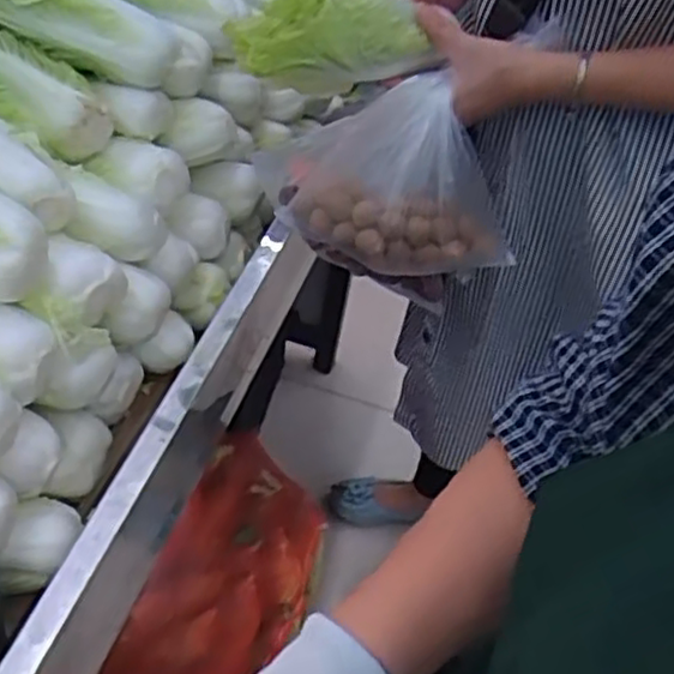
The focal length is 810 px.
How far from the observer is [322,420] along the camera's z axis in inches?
64.63

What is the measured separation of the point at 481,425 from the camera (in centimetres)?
96.7

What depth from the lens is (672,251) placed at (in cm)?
26.3

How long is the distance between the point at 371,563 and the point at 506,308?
71.6cm

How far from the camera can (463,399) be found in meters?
0.98

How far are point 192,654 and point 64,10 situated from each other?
31.09 inches

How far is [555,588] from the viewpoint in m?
0.27

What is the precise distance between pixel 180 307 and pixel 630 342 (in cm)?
59.9

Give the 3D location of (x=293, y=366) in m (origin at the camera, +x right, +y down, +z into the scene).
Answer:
(-0.095, 0.063, 1.759)

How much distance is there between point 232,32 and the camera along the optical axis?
26.48 inches

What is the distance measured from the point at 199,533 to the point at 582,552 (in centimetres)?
96.9

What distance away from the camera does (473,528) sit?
0.39 m

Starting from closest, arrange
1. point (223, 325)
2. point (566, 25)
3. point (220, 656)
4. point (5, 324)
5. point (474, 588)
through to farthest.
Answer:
point (474, 588) < point (5, 324) < point (566, 25) < point (223, 325) < point (220, 656)

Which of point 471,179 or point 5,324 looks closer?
point 5,324

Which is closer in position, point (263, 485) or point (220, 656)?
point (220, 656)

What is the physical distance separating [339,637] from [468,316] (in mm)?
588

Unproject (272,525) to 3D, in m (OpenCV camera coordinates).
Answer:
(-0.094, 0.276, 1.201)

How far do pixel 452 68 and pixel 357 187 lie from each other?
0.13 meters

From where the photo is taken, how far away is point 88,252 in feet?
2.17

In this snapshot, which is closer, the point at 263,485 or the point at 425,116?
the point at 425,116

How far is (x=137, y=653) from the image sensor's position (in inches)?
40.71

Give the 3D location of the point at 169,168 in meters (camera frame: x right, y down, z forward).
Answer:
(-0.161, -0.162, 0.774)

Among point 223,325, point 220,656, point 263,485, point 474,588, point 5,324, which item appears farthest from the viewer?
point 263,485
